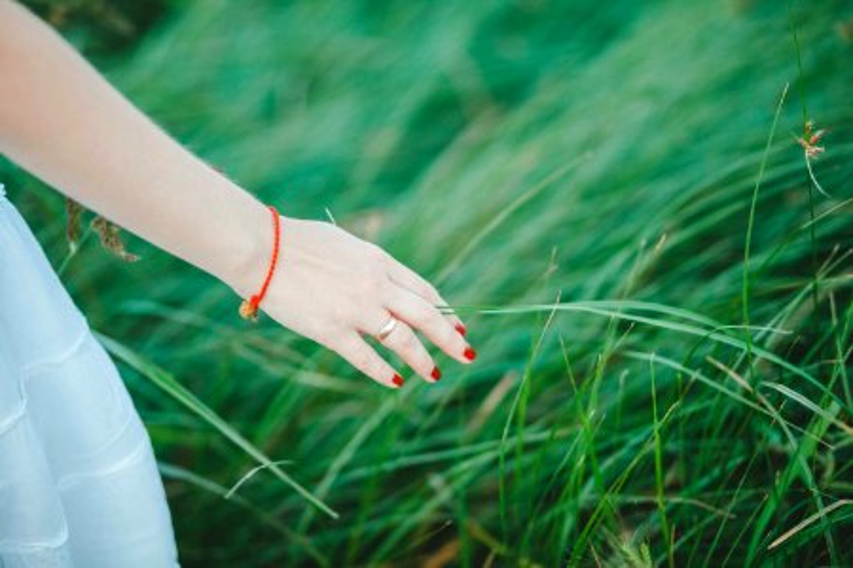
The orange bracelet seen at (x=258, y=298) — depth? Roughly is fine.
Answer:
About 32 inches
